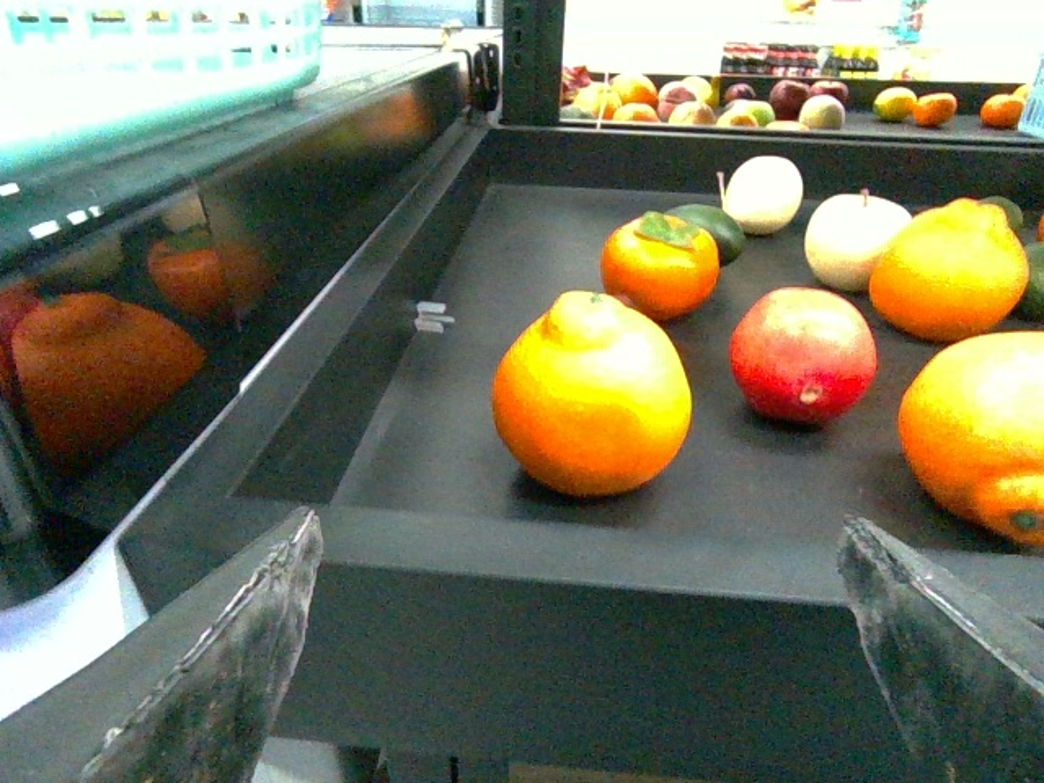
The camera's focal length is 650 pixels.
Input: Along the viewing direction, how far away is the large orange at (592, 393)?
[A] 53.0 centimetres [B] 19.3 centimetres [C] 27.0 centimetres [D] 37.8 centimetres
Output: C
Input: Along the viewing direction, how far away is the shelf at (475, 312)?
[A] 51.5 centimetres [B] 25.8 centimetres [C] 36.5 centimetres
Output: A
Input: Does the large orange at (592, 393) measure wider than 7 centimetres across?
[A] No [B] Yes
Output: B
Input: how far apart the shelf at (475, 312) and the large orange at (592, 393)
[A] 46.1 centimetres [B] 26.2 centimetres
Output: B
